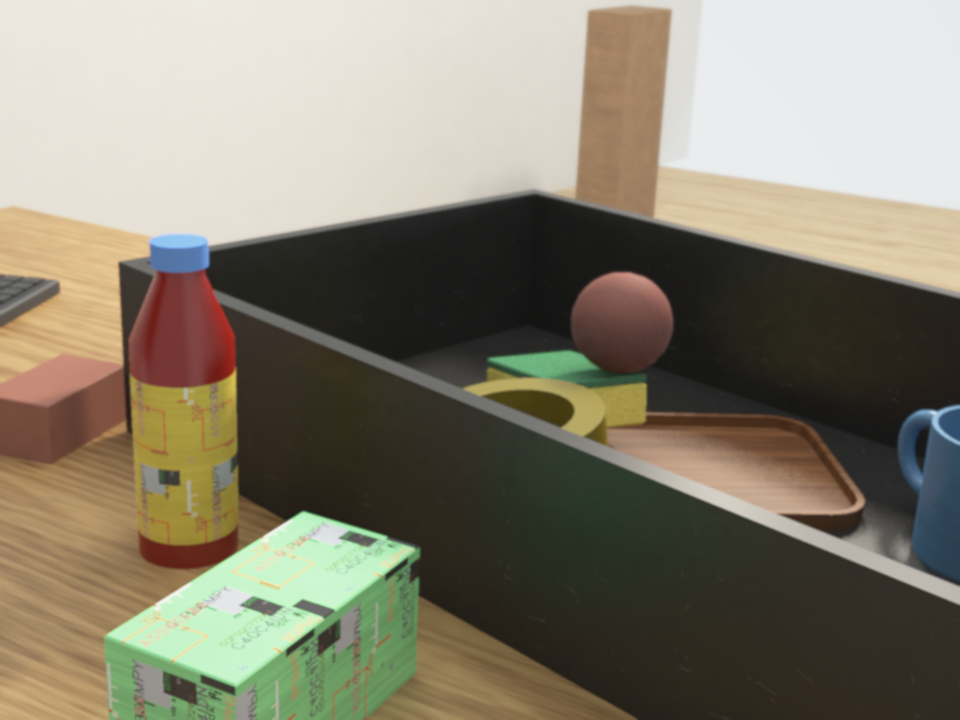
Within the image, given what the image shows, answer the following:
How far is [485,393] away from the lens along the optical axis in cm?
82.4

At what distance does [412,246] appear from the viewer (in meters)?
1.03

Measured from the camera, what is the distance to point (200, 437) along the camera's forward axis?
2.313ft

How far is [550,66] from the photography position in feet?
16.11

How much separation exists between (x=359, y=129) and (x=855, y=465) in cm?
342.5

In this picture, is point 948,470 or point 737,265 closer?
point 948,470

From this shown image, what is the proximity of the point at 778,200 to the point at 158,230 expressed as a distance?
2.56m

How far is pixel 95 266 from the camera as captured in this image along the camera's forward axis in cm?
128.6

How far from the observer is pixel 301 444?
2.493 feet

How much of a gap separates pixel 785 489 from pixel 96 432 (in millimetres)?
456

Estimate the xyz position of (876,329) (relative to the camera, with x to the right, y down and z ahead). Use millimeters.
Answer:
(274, -21, 918)

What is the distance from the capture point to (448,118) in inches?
177.39

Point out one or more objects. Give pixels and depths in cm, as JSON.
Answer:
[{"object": "box", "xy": [275, 632], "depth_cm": 54.0}, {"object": "ball", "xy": [622, 323], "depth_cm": 84.5}]

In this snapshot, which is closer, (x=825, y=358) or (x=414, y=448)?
(x=414, y=448)

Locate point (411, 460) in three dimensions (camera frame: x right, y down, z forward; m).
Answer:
(-0.036, 0.052, 0.691)

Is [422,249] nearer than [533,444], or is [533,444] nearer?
[533,444]

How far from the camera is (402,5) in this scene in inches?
164.95

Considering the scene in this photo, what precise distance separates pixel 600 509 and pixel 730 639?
0.08 m
